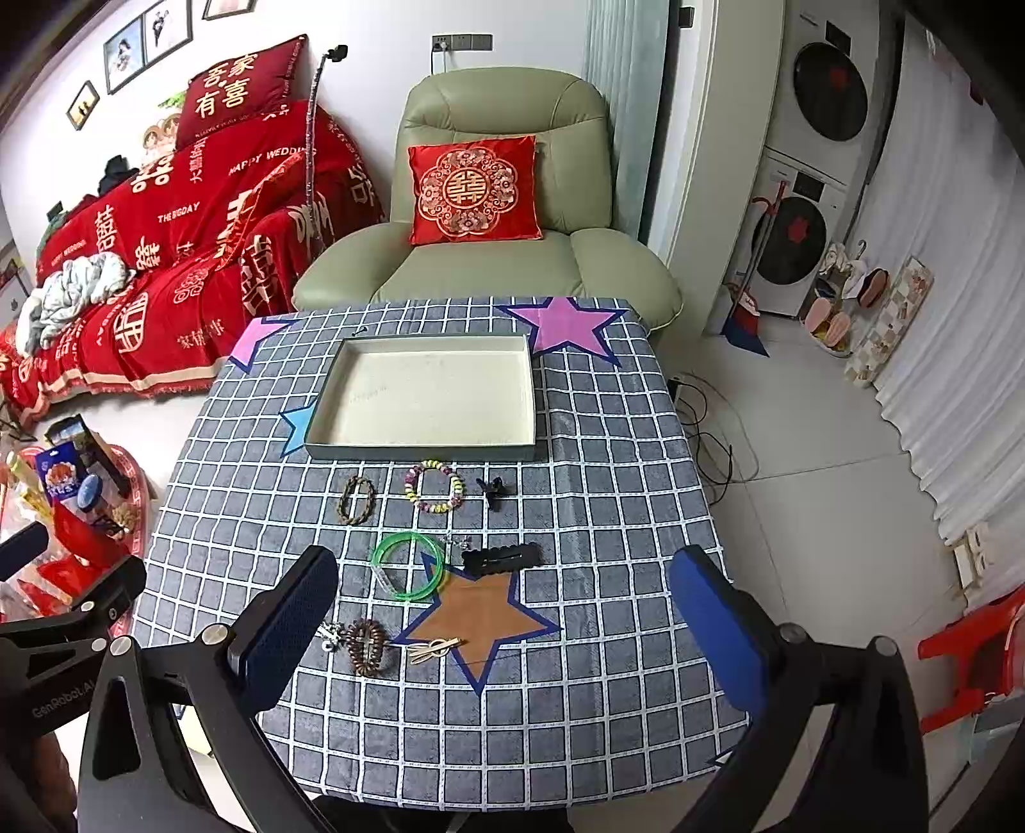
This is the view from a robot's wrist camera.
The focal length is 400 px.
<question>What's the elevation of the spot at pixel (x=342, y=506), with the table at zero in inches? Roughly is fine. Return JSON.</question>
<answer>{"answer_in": 0}</answer>
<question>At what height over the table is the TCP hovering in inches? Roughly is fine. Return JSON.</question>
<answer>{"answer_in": 11}</answer>
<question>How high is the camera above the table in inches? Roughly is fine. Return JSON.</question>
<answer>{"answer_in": 16}</answer>
